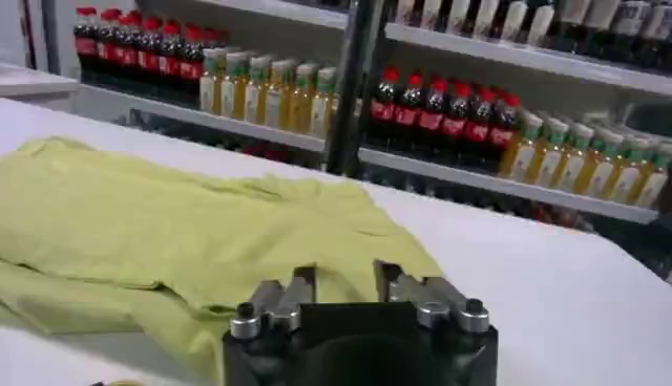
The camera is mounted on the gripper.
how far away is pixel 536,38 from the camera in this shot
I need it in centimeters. About 93.8 centimeters.
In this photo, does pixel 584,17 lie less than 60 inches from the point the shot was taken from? yes
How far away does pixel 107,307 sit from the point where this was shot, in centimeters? The camera is 23.1 centimeters from pixel 107,307.
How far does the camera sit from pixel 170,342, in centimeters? Approximately 21.8 centimeters.
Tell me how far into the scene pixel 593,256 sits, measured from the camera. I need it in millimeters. Its depth is about 491 millimeters.
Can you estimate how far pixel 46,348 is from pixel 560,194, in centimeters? Approximately 115.3 centimeters.
